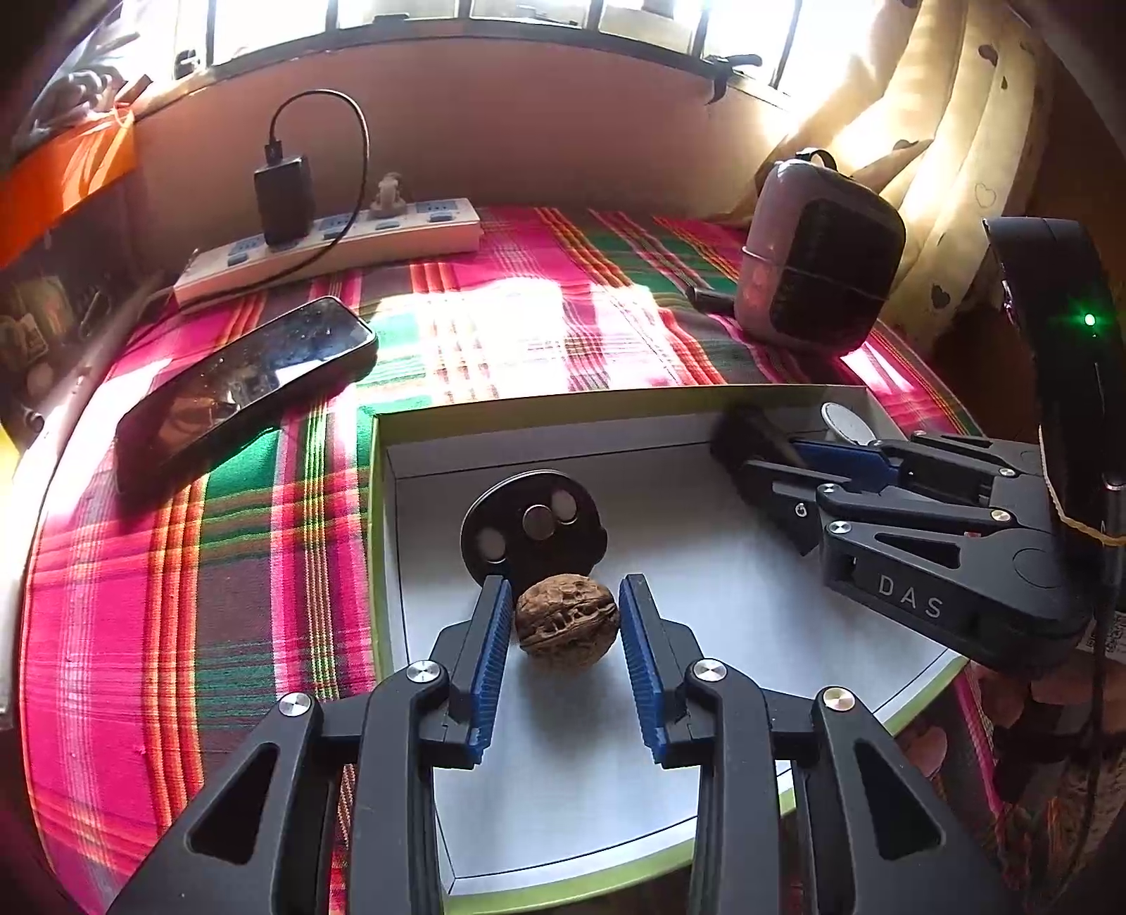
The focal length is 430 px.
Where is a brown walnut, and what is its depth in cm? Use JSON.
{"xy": [567, 623], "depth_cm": 11.1}
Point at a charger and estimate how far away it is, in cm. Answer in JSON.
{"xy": [331, 242], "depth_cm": 24.8}
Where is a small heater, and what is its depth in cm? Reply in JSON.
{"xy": [816, 257], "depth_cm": 20.6}
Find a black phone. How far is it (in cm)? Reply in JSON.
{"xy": [245, 383], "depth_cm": 16.9}
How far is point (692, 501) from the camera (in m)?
0.172
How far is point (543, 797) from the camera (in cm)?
10.0
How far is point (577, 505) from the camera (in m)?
0.139
